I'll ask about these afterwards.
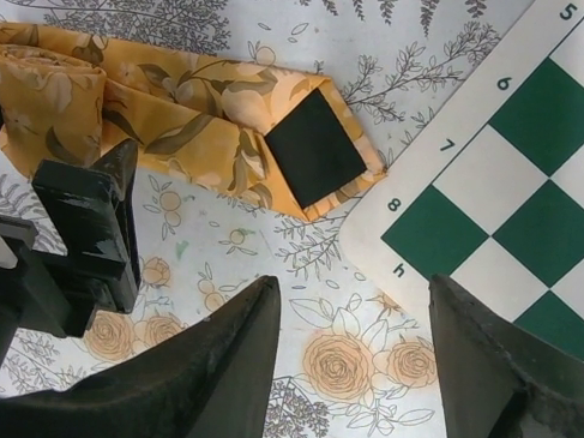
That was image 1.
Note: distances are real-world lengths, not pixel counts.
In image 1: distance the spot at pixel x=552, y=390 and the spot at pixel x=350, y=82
approximately 20.1 centimetres
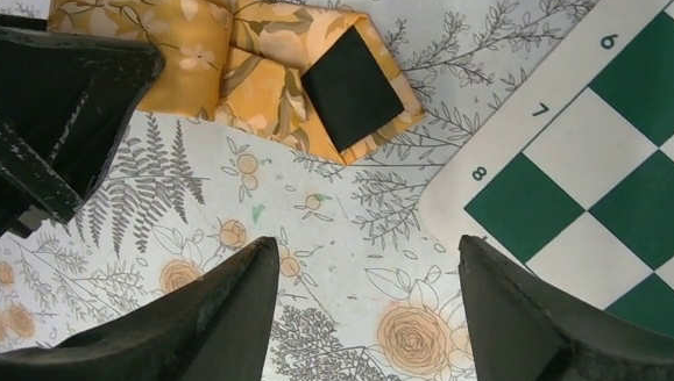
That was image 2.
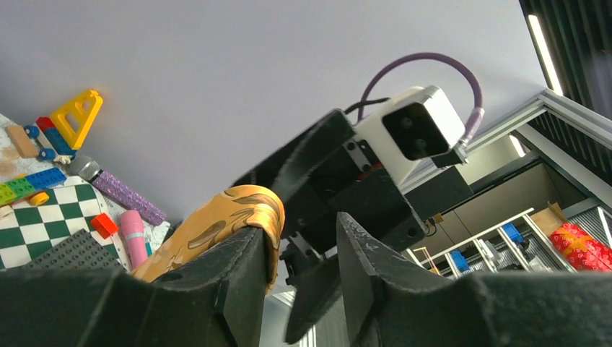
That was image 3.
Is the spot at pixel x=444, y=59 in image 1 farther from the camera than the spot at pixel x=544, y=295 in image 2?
yes
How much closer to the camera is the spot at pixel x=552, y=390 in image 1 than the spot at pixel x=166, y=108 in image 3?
63.4 centimetres
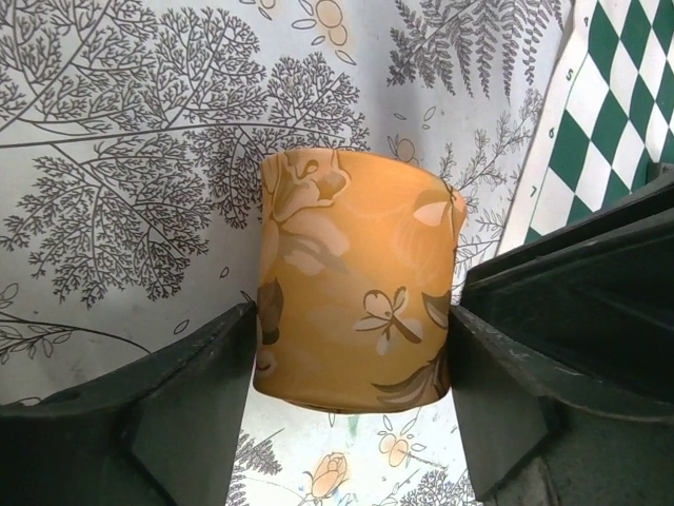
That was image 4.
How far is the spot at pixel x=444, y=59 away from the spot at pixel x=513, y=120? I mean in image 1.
approximately 4.1 centimetres
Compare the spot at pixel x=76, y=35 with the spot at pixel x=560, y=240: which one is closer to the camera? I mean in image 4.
the spot at pixel x=76, y=35
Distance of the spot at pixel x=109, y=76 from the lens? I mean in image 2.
approximately 20.2 centimetres
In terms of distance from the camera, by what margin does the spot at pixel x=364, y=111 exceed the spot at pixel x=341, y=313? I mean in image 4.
approximately 5.7 centimetres
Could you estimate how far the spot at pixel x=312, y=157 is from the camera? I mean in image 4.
approximately 11.9 centimetres
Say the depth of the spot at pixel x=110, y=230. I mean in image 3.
approximately 67.9 centimetres
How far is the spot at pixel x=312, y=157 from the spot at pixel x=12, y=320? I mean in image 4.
approximately 8.7 centimetres
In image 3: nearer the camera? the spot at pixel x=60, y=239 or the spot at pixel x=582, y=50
the spot at pixel x=60, y=239
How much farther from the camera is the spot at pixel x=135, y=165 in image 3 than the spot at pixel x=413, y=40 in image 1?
55.2 centimetres
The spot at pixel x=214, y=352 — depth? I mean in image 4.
approximately 10.7 centimetres
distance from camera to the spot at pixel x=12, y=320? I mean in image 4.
approximately 11.6 centimetres
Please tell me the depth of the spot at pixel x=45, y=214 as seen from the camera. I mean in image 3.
approximately 61.1 centimetres
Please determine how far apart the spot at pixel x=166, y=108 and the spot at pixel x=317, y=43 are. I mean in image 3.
approximately 36.5 centimetres
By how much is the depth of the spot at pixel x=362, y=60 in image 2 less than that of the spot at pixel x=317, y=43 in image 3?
39.6 centimetres
